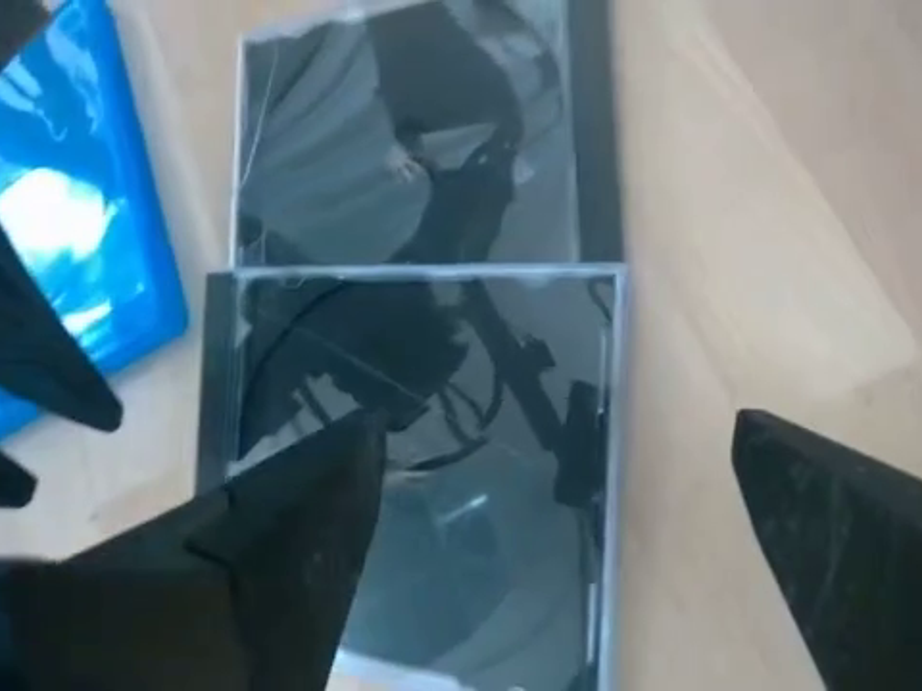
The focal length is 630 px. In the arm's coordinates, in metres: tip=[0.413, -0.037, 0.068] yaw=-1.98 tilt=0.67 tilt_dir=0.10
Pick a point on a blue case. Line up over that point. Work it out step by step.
Blue case: at (68, 185)
Going straight down, the gripper lands at: (628, 462)
Offset right in the picture ≈ -0.227 m
Offset up in the picture ≈ 0.117 m
Picture right, in the arm's axes = (cos(yaw), sin(yaw)) = (cos(-1.98), sin(-1.98)) = (-0.398, -0.917)
Picture up, in the arm's axes = (-sin(yaw), cos(yaw)) = (0.917, -0.398)
Move = offset right × picture right + offset up × picture up = -0.227 × (-0.398, -0.917) + 0.117 × (0.917, -0.398) = (0.198, 0.162) m
Goal = tip + move = (0.413, -0.037) + (0.198, 0.162) = (0.611, 0.125) m
Length of the move = √(0.198² + 0.162²) = 0.256 m
Lined up before the move (within 0.02 m)? 0.256 ≥ 0.02, so no
